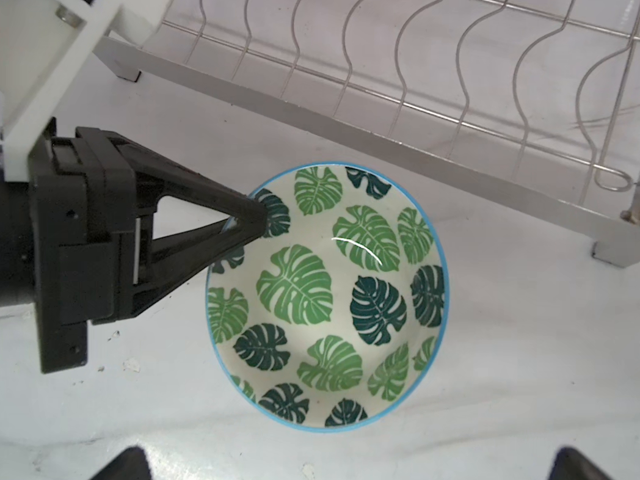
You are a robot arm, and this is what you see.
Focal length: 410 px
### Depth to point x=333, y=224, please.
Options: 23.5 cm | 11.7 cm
23.5 cm

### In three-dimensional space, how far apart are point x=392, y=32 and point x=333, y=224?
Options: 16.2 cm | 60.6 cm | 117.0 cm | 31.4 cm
16.2 cm

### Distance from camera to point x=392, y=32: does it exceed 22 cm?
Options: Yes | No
Yes

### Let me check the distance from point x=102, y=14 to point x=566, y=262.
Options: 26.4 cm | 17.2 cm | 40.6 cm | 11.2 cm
26.4 cm

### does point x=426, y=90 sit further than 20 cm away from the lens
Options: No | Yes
Yes

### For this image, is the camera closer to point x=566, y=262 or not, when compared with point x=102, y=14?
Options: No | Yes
No

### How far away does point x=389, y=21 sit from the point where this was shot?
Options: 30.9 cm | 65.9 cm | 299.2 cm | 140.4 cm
30.9 cm

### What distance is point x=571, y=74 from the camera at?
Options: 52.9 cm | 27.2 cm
27.2 cm

